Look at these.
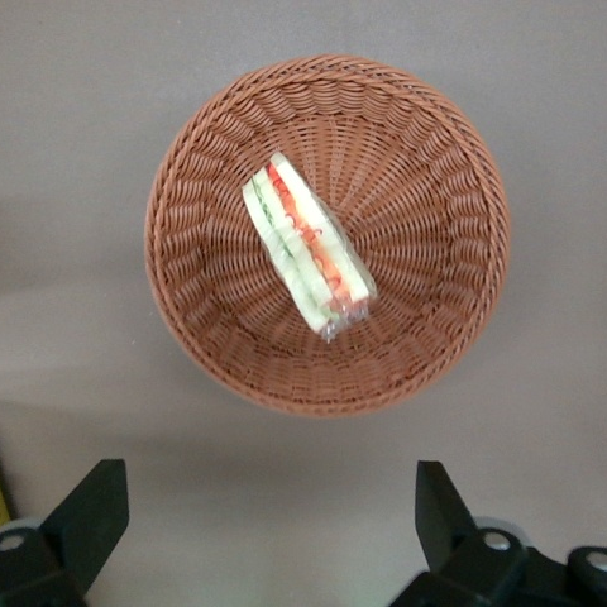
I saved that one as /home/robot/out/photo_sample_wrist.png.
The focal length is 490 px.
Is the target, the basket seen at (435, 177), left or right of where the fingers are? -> Right
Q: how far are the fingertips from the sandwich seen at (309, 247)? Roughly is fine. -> Approximately 21 cm
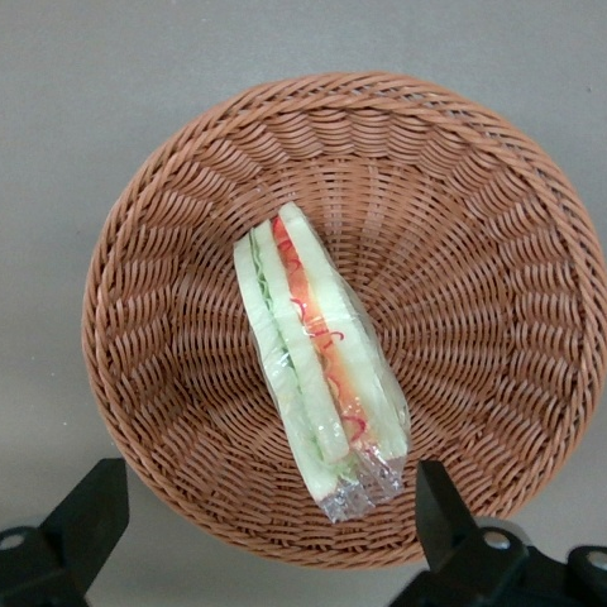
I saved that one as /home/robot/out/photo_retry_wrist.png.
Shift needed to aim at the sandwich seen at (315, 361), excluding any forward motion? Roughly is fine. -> 1 cm right and 2 cm up
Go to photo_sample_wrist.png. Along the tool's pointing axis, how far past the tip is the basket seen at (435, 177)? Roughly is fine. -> Approximately 27 cm
